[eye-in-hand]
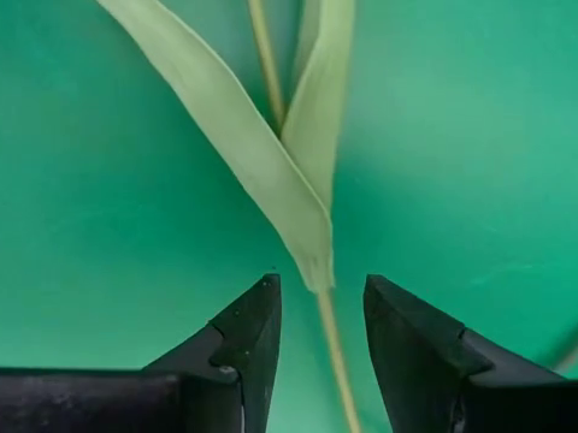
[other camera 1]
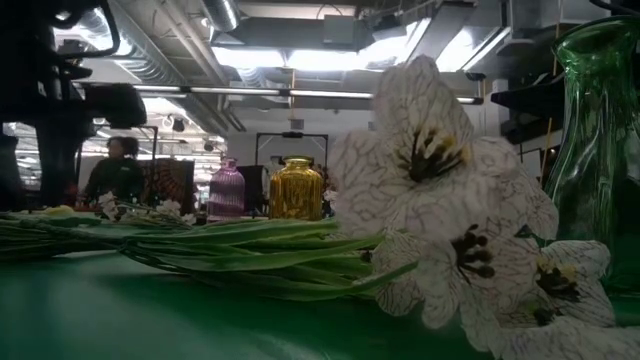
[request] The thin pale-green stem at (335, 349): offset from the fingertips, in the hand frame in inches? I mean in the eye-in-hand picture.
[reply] right by 0.5 inches / down by 1.9 inches / forward by 1.3 inches
